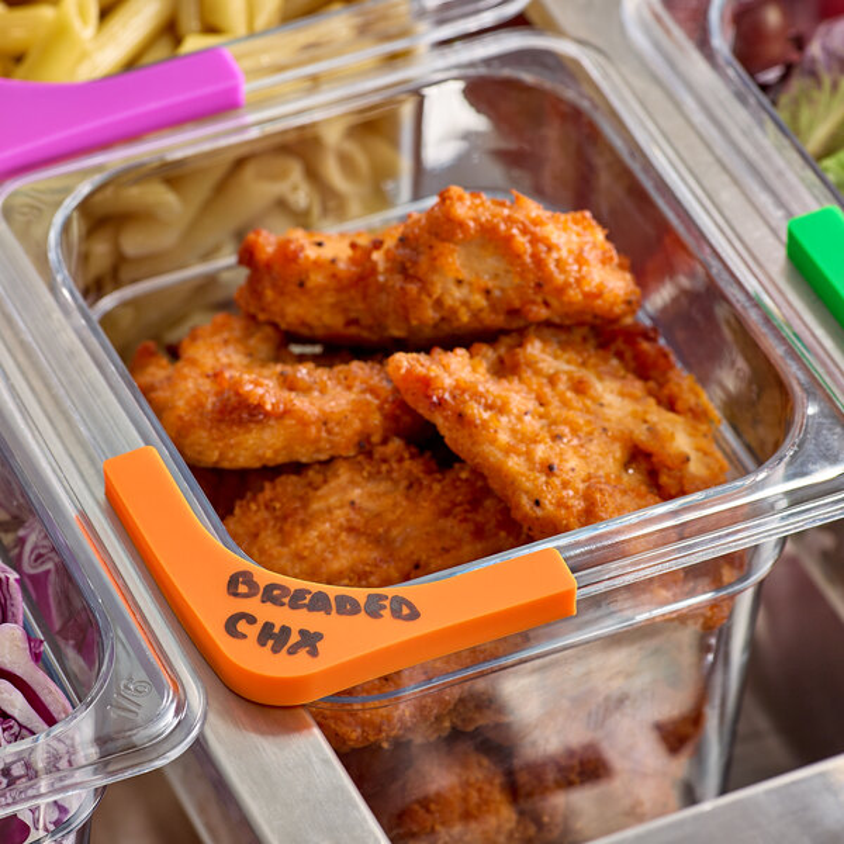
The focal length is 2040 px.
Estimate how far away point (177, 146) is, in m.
0.664
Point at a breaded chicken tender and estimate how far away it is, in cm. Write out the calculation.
Pixel: (440, 275)
Edge pixels: (238, 291), (626, 266)
Size in pixels = sqrt((626 - 238)**2 + (291 - 266)**2) = 389 px
Real size ~ 11.5 cm
Distance from the camera = focal length * real size / size in pixels = 2040 * 11.5 / 389 = 60.3 cm
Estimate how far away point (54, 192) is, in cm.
64.6
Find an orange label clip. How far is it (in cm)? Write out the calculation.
Pixel: (314, 615)
Edge pixels: (149, 568), (567, 615)
Size in pixels = sqrt((567 - 149)**2 + (615 - 568)**2) = 421 px
Real size ~ 10.8 cm
Distance from the camera = focal length * real size / size in pixels = 2040 * 10.8 / 421 = 52.3 cm
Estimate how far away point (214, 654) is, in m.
0.523
